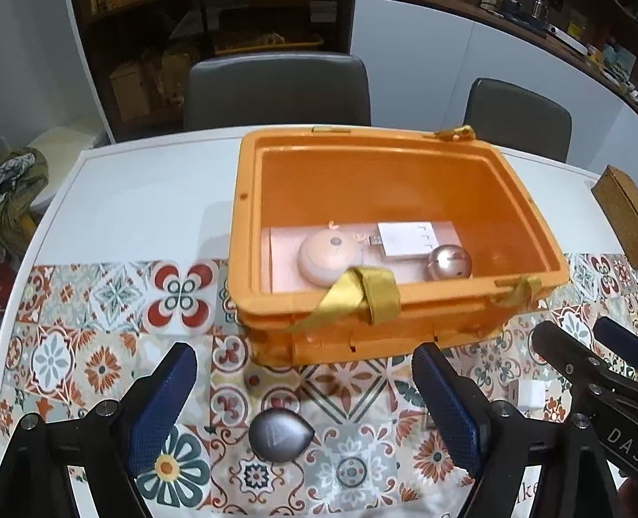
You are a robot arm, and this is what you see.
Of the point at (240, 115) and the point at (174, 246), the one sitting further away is the point at (240, 115).
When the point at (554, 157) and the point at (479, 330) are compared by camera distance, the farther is the point at (554, 157).
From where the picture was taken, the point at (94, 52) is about 24.8 inches away.
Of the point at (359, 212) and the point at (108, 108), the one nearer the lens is the point at (359, 212).
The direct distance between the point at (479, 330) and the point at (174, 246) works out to 15.5 inches.
